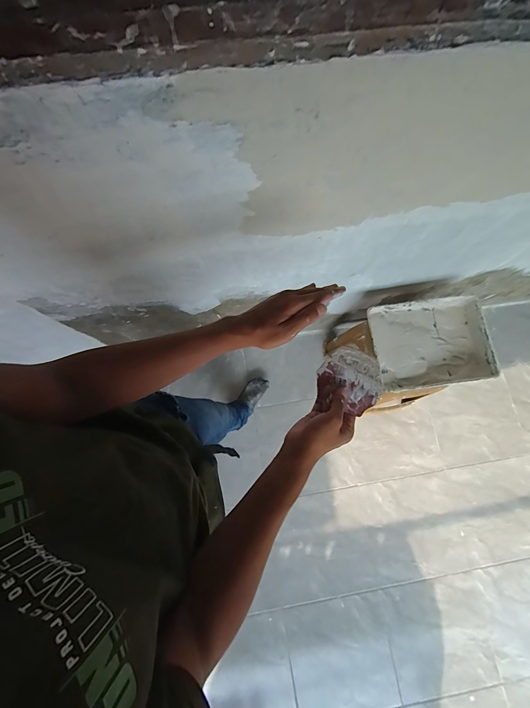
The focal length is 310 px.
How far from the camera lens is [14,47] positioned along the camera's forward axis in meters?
0.315

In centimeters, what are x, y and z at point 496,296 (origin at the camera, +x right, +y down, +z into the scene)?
(99.9, -24.7, 135.7)

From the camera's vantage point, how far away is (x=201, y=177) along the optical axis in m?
0.483

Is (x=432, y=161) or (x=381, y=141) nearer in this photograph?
(x=381, y=141)

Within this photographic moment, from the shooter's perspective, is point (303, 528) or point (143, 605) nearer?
point (143, 605)

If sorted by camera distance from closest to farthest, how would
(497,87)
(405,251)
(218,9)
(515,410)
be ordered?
(218,9) < (497,87) < (405,251) < (515,410)

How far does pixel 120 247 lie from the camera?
0.627 meters

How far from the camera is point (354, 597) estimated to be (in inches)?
49.17

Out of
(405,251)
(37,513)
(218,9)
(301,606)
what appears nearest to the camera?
(37,513)

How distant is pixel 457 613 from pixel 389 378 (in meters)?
1.047

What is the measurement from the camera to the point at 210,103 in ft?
1.214

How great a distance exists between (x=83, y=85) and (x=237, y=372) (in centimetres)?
116.4

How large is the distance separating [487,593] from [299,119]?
171.4cm

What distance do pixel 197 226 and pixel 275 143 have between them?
21.7 cm

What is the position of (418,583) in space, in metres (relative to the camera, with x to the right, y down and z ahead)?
(0.621, 0.929, 1.271)

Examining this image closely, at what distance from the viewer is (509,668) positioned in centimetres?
118.3

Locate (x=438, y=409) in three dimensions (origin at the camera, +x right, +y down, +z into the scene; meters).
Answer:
(0.780, 0.248, 1.409)

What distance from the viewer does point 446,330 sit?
102.1 cm

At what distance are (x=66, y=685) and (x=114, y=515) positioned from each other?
0.132m

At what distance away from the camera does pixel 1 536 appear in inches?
7.55

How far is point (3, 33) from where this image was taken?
0.305 metres

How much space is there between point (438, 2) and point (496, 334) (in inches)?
57.36

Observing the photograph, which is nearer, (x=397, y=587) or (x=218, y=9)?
(x=218, y=9)
